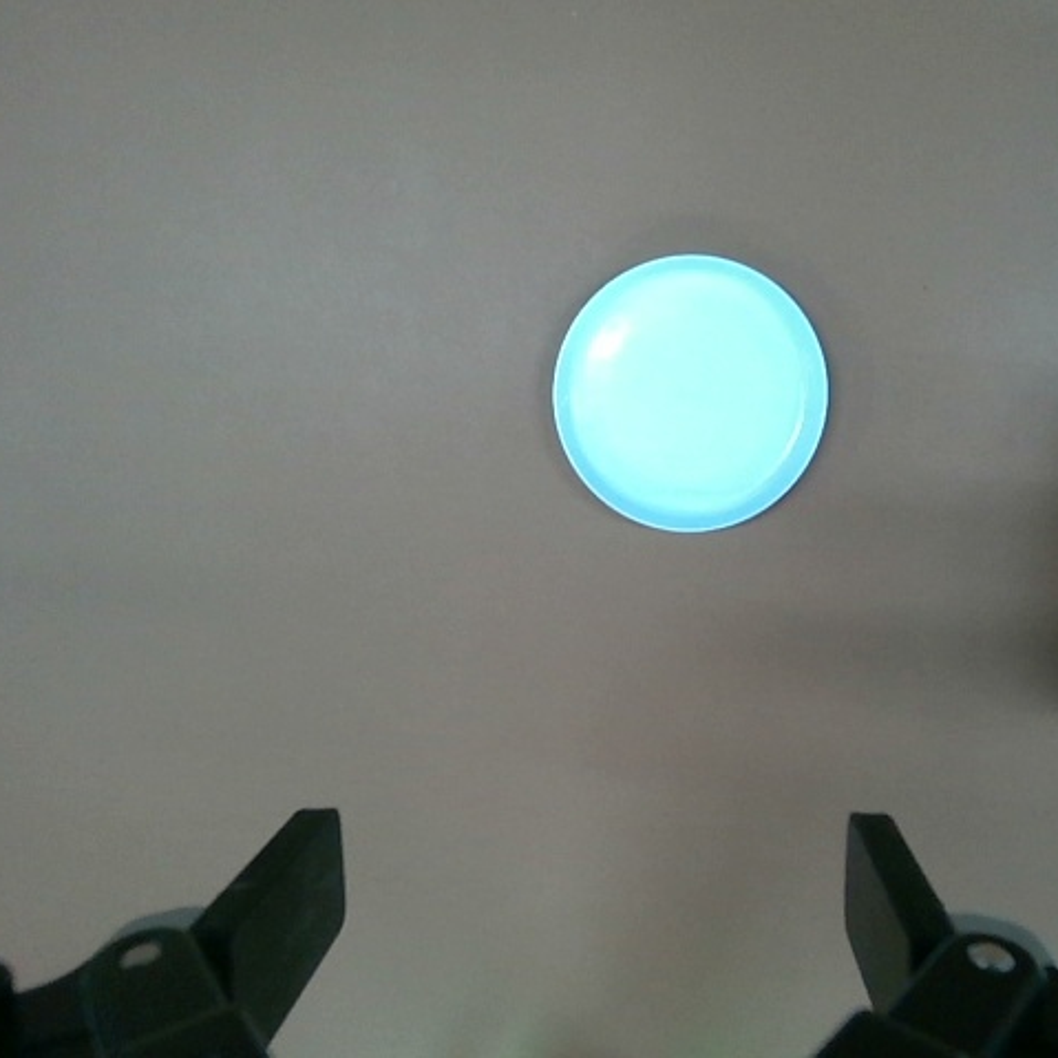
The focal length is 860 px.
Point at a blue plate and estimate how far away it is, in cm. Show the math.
Pixel: (692, 372)
Edge pixels: (691, 257), (691, 531)
Span in pixels = 531 - 257 = 274 px
True span ≈ 18.5 cm
Depth = focal length · true span / span in pixels = 860 · 18.5 / 274 = 58.1 cm
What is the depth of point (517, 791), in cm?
65.5
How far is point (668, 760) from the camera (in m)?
0.645
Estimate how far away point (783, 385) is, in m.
0.587
